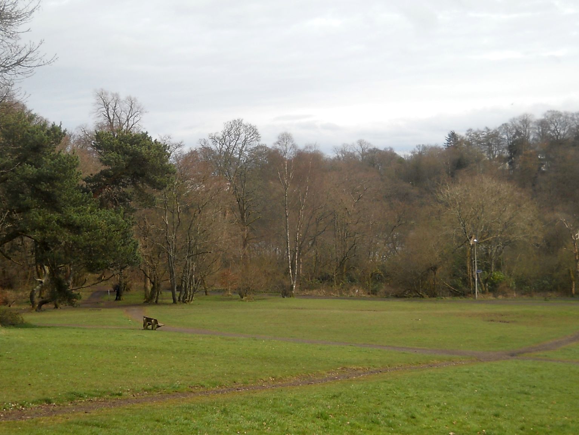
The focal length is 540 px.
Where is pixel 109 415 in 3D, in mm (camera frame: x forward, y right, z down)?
(9540, -3198, 3508)

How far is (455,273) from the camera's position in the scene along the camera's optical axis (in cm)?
5370

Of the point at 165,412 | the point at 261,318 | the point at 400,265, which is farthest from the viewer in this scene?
the point at 400,265

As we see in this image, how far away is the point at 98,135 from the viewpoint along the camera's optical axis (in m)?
30.7

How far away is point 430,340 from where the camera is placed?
79.3 feet

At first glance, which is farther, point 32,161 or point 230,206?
point 230,206

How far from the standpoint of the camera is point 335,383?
14262mm

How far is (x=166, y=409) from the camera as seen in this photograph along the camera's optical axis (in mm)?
10126

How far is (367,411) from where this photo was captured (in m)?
10.6

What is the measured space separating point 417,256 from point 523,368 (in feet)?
115

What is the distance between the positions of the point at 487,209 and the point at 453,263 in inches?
241

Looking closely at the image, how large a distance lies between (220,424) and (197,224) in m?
36.6

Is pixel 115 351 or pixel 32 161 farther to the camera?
pixel 32 161

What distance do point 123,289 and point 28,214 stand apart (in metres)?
31.4

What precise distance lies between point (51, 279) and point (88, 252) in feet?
17.6

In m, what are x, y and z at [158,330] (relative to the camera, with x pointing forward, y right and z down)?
(25.04, -6.11, 5.25)

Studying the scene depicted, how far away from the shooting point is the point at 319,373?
51.9ft

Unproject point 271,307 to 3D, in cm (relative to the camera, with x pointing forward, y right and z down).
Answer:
(4107, -138, 680)

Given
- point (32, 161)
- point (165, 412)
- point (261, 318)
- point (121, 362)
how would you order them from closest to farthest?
1. point (165, 412)
2. point (121, 362)
3. point (32, 161)
4. point (261, 318)

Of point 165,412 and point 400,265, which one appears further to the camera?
point 400,265

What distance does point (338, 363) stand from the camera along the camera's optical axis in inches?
679

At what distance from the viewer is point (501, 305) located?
39742 mm

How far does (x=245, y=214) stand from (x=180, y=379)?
47.2m
